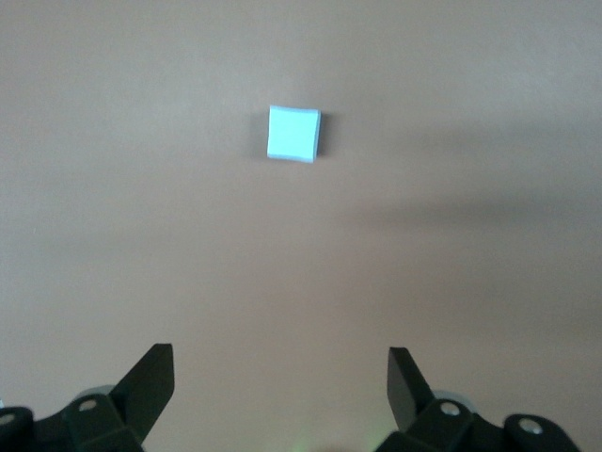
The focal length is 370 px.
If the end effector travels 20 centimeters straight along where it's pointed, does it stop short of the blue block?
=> Yes.
